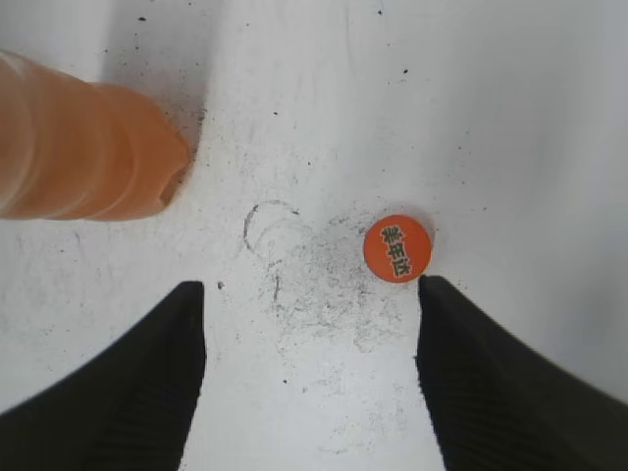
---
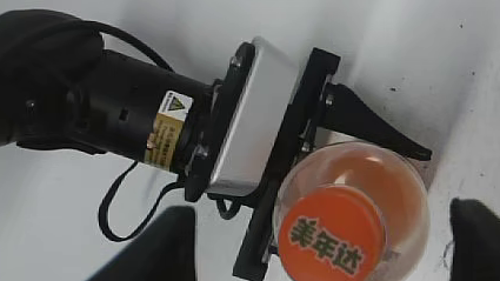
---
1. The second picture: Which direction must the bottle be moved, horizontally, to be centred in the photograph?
Left
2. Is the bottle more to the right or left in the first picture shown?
Left
